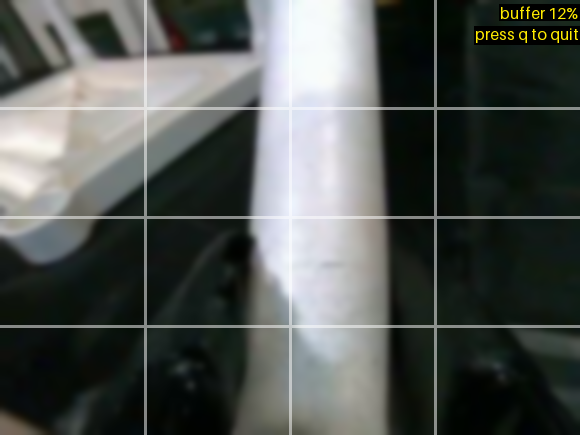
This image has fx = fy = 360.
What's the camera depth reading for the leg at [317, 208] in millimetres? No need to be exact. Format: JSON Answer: {"answer_mm": 89}
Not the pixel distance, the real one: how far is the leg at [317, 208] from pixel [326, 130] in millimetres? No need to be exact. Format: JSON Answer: {"answer_mm": 23}
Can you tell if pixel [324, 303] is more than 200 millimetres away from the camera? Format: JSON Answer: {"answer": false}
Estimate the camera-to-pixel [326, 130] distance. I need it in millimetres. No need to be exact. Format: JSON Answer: {"answer_mm": 98}
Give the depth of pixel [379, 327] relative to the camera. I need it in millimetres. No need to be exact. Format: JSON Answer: {"answer_mm": 84}
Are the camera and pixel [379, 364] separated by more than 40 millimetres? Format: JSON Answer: {"answer": true}
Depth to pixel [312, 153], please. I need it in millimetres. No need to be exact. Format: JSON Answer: {"answer_mm": 95}
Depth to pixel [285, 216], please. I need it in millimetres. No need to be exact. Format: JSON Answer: {"answer_mm": 91}
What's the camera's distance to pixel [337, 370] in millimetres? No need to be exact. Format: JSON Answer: {"answer_mm": 78}
